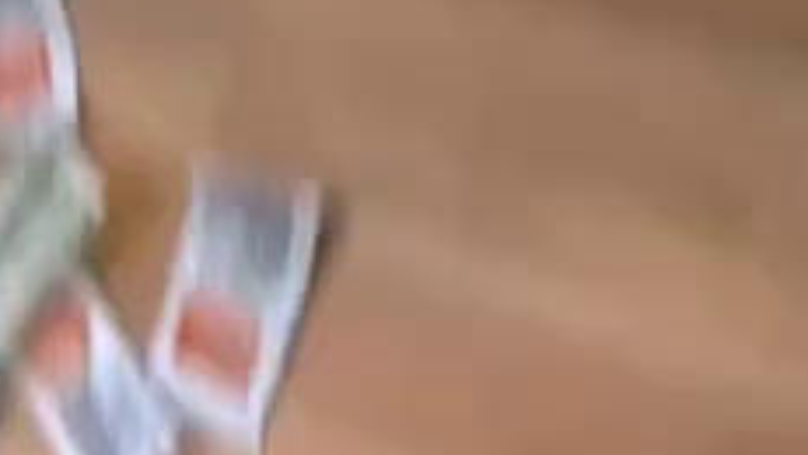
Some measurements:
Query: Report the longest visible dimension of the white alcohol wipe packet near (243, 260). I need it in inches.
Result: 2.1in, roughly.
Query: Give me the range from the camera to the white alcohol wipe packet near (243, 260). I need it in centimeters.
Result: Close to 23.7cm.
